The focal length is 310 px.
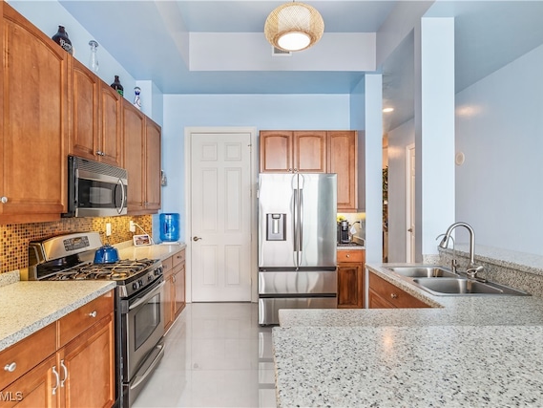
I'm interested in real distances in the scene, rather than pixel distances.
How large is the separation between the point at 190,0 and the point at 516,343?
3275 millimetres

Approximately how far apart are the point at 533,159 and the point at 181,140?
3.92 meters

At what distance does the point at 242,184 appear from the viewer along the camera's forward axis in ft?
13.4

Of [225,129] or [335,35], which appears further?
[225,129]

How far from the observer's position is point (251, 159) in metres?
4.10

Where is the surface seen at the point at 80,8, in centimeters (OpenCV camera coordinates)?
(-143, -147, 230)

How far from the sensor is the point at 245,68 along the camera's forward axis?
339 centimetres

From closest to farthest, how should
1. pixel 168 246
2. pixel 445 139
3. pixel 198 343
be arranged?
pixel 445 139, pixel 198 343, pixel 168 246

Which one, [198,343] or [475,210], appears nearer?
[198,343]

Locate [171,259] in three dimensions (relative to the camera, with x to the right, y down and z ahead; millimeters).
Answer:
(-1011, 557, 3116)

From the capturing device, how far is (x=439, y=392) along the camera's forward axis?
61 centimetres

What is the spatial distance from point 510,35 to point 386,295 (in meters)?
2.56

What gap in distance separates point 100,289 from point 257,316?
2.24m

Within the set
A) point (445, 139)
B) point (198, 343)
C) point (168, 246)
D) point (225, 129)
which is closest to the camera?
point (445, 139)

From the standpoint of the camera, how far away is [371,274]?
230cm

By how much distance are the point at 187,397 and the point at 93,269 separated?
3.55 feet

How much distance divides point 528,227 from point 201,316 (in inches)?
141

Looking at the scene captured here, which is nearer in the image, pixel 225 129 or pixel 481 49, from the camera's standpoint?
pixel 481 49

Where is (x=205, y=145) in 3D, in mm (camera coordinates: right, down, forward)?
(-874, -769, 4104)

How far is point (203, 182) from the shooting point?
4.10 m

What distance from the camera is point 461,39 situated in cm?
281

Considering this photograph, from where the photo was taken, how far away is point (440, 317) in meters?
1.24

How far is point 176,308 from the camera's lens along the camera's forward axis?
3278 millimetres
